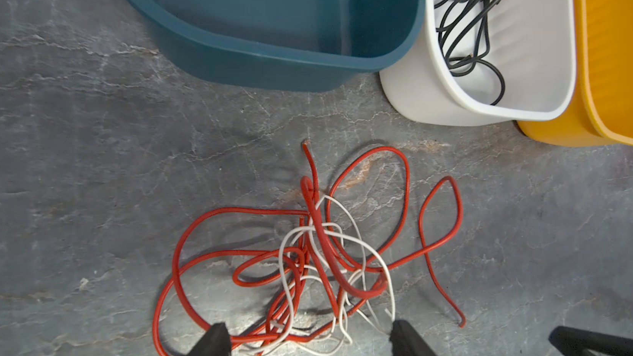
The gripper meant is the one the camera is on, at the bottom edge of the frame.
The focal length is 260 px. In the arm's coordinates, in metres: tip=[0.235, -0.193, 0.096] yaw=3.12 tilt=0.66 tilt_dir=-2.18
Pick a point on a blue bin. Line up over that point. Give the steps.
Blue bin: at (274, 28)
Spot straight below the gripper: (253, 283)
Offset right in the picture ≈ 0.012 m
Offset up in the picture ≈ 0.164 m
Picture right, in the arm's axes = (cos(yaw), sin(yaw)) = (cos(3.12), sin(3.12)) = (-1.000, 0.022)
Picture up, in the arm's axes = (-sin(yaw), cos(yaw)) = (-0.022, -1.000)
Move = offset right * picture right + offset up * picture up = 0.012 * (-1.000, 0.022) + 0.164 * (-0.022, -1.000) = (-0.016, -0.164) m
Goal = tip + move = (0.235, -0.193) + (-0.016, -0.164) = (0.219, -0.357) m
Length of the move = sqrt((-0.016)^2 + (-0.164)^2) = 0.165 m
Lined up before moving (within 0.02 m)? 0.165 >= 0.02, so no
